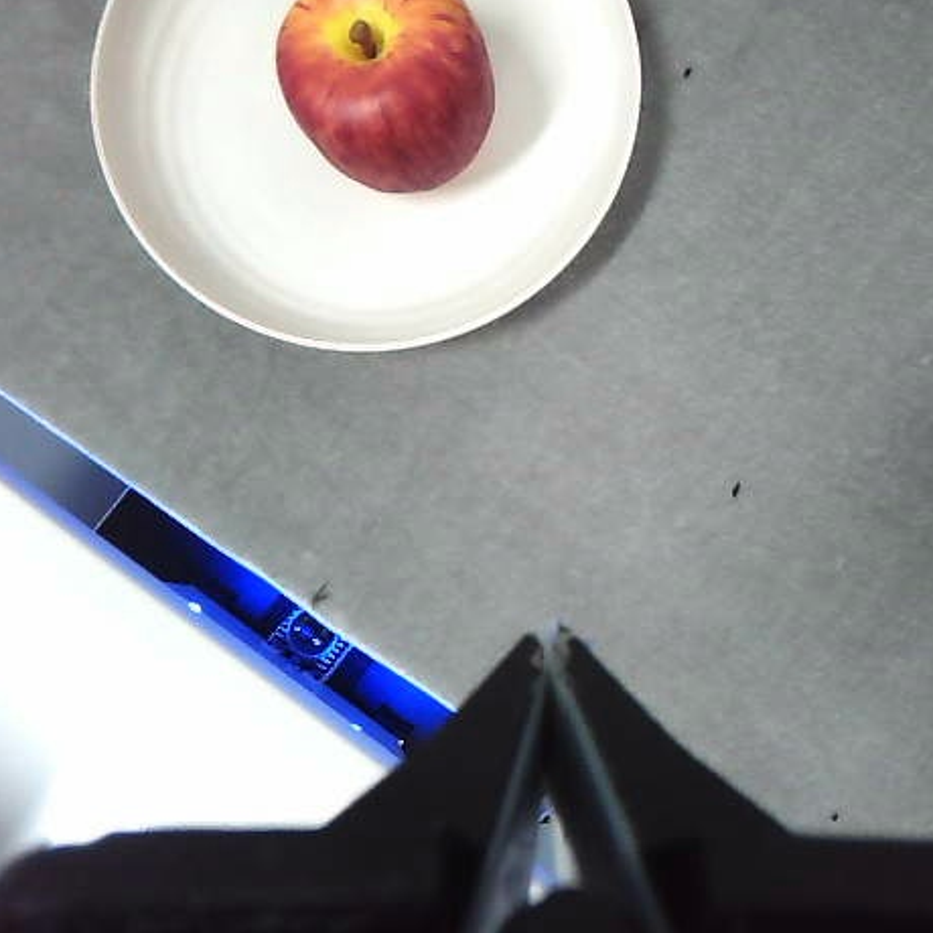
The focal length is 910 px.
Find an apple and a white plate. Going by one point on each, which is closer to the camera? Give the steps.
Apple: pixel (384, 74), depth ≈ 29.3 cm
White plate: pixel (315, 258), depth ≈ 34.8 cm
Compare the depths: 29.3 < 34.8
Closer: apple
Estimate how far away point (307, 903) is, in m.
0.053
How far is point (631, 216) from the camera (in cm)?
35.7
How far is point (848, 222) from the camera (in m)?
0.355
